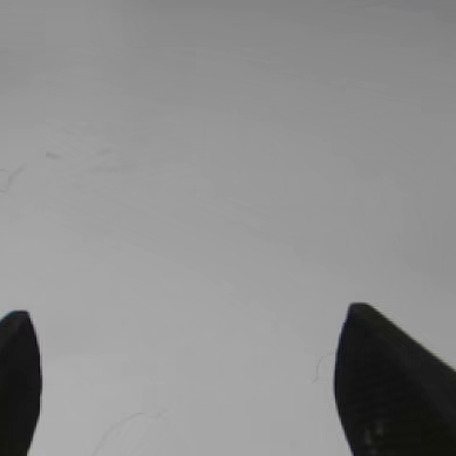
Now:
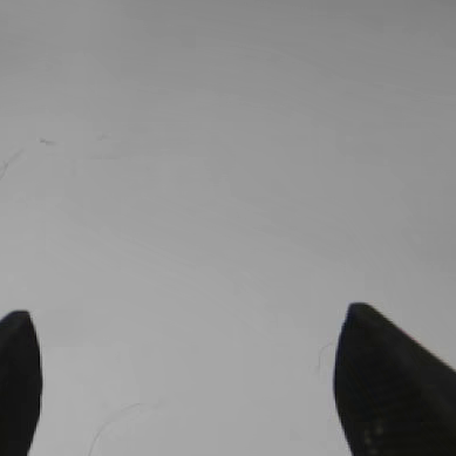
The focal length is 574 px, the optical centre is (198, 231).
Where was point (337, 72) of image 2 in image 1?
[334, 86]
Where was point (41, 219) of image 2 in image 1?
[44, 231]
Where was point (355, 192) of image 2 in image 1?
[351, 205]
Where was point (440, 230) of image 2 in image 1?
[433, 242]
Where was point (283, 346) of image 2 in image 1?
[279, 356]
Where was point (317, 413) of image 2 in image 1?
[312, 422]
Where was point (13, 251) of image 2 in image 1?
[16, 262]
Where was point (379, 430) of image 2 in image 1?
on the gripper
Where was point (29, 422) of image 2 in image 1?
on the gripper
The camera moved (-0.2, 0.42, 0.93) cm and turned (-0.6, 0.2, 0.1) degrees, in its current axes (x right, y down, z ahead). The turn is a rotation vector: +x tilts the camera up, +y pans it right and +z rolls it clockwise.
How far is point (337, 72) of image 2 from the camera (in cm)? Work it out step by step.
In image 1: (334, 86)
Lens distortion: small
Corrected for the turn = (334, 86) rotated by (0.6, -0.2, -0.1) degrees = (332, 79)
Disparity in y = 79 - 72 = 7 px, too small to triangulate
Estimated depth ≈ 50.8 cm
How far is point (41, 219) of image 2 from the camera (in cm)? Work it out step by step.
In image 1: (44, 231)
Lens distortion: small
Corrected for the turn = (44, 231) rotated by (0.6, -0.2, -0.1) degrees = (42, 225)
Disparity in y = 225 - 219 = 6 px, too small to triangulate
Estimated depth ≈ 39.4 cm
